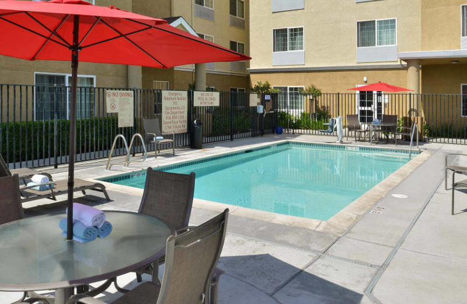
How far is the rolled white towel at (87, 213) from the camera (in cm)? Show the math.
Edges: (72, 209), (105, 220)
Actual size ≈ 25.2 cm
Size in pixels = √((105 - 72)² + (220 - 209)²) = 35 px
Focal length ≈ 400 px
Distance from the camera = focal length × actual size / size in pixels = 400 × 25.2 / 35 = 288.0 cm
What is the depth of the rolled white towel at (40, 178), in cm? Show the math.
Edges: (30, 178), (49, 178)
Actual size ≈ 28.9 cm
Size in pixels = 49 - 30 = 19 px
Distance from the camera = focal length × actual size / size in pixels = 400 × 28.9 / 19 = 608.4 cm
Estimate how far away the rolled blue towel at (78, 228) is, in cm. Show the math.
Edges: (59, 221), (97, 237)
Actual size ≈ 29.7 cm
Size in pixels = √((97 - 59)² + (237 - 221)²) = 41 px
Distance from the camera = focal length × actual size / size in pixels = 400 × 29.7 / 41 = 289.8 cm
